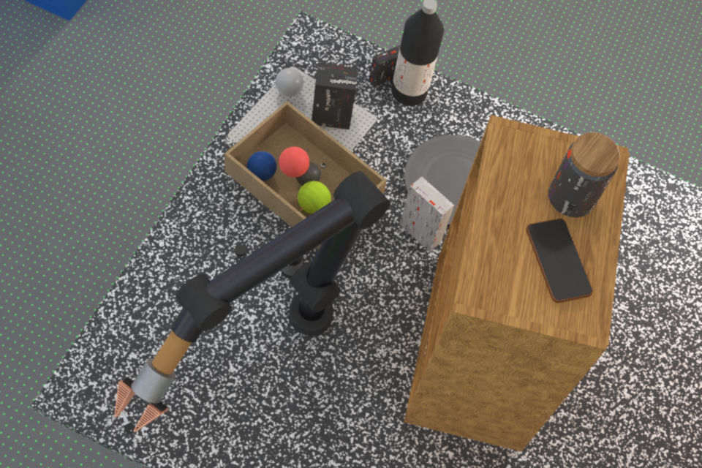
The bottle near (417, 55) lies at roughly 2.26m from the camera.
The distance from the camera to the ball near (294, 161) comes out to 2.19m.
The point at (483, 295) and the box near (384, 66) differ in depth, and the closer of them is the point at (483, 295).
